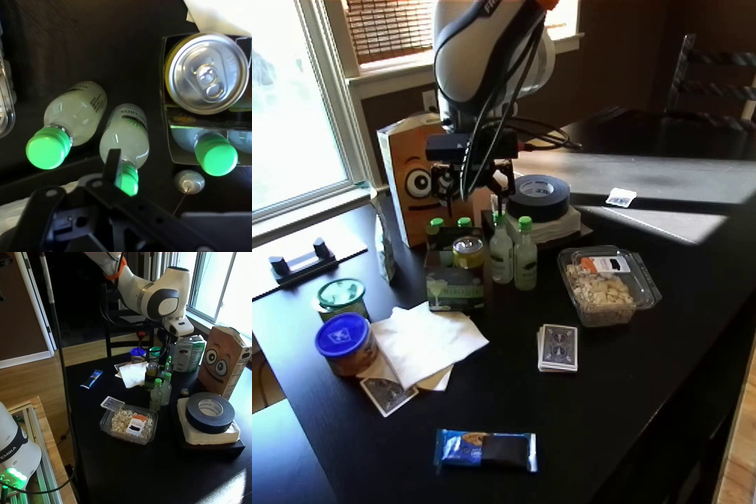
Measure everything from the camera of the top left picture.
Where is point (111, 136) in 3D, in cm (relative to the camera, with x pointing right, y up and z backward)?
(-1.3, -1.0, -24.0)

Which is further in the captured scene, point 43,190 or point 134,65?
point 134,65

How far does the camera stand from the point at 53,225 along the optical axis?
0.305ft

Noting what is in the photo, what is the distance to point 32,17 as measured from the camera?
0.305 metres

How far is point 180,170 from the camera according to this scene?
1.190 ft

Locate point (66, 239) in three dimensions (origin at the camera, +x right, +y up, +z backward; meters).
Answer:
(-0.025, -0.048, -0.111)

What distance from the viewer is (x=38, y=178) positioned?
33.0cm

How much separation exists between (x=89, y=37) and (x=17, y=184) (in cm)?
20.3

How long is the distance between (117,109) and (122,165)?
0.437 ft

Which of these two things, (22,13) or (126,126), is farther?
(22,13)

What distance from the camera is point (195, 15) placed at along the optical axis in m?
0.294

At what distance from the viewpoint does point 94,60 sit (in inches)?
12.49

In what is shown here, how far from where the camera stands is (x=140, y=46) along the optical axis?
1.015 feet

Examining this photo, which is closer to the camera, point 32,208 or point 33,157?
point 32,208

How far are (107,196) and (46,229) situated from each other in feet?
0.087

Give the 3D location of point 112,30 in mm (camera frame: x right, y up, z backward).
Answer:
(-15, 112, -305)

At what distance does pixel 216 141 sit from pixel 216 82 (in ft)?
0.136

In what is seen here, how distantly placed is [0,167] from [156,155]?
8.59 inches

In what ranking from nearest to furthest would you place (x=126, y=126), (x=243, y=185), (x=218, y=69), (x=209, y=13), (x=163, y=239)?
(x=163, y=239) < (x=218, y=69) < (x=126, y=126) < (x=209, y=13) < (x=243, y=185)

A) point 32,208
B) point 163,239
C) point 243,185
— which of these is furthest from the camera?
point 243,185

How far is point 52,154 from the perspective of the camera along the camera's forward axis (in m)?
0.175

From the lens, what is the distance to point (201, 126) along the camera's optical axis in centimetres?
17.5

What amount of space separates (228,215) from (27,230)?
0.072 m
